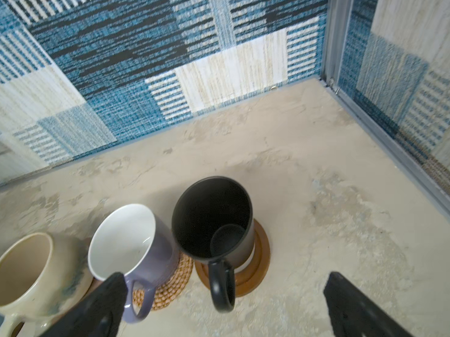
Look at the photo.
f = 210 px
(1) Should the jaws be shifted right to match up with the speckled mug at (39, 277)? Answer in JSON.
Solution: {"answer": false}
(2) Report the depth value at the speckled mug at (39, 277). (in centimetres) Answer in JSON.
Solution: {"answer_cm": 23.8}
